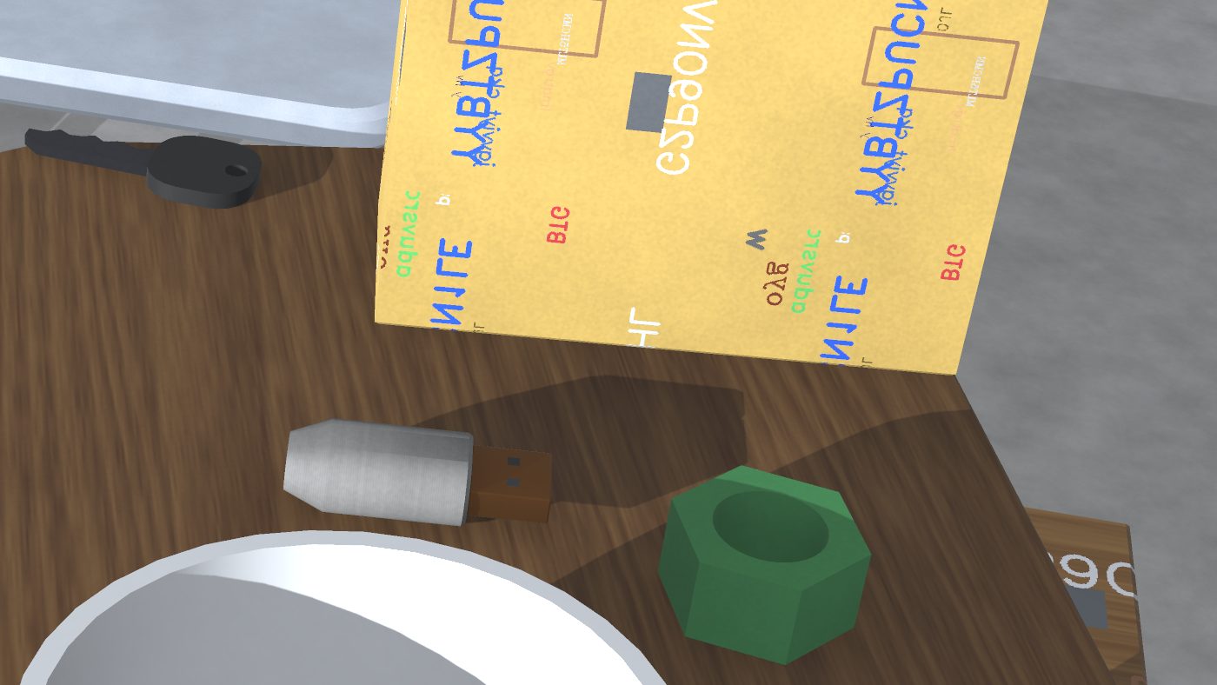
The camera is separated from the key at (166, 165) by 19 inches.
The nut at (758, 590) appears at a camera distance of 16 inches.
Of the plug at (414, 474) and pixel (98, 183), the camera is closer to the plug at (414, 474).
From the look of it, pixel (362, 578) is 15 inches from the camera.
Between pixel (982, 97) and pixel (1118, 92), the one that lies farther from the camera is pixel (1118, 92).
From the viewpoint of this photo, pixel (160, 215) is 19 inches away.
